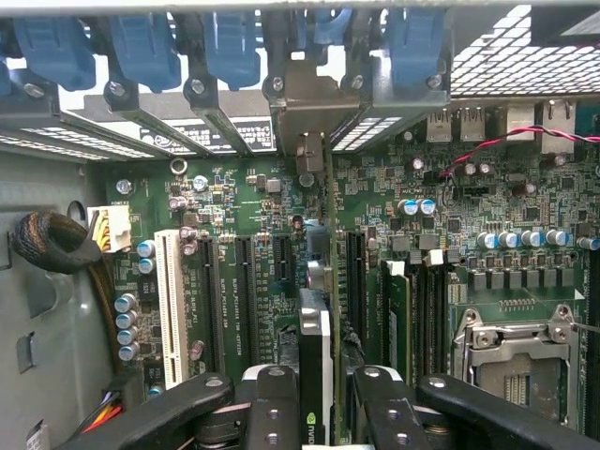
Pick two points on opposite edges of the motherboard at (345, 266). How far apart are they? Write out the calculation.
True span ≈ 26.8 cm
Edge pixels: (126, 249), (587, 286)
Apparent span = sqrt((587 - 126)^2 + (286 - 249)^2) = 462 px
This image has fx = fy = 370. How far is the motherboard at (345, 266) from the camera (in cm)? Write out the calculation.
Distance = focal length * true span / apparent span = 370 * 26.8 / 462 = 21.5 cm
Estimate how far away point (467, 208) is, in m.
0.21
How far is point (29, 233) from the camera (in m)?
0.14
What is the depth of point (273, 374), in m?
0.11
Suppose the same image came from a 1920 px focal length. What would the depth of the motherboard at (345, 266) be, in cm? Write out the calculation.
Distance = focal length * true span / apparent span = 1920 * 26.8 / 462 = 111.4 cm
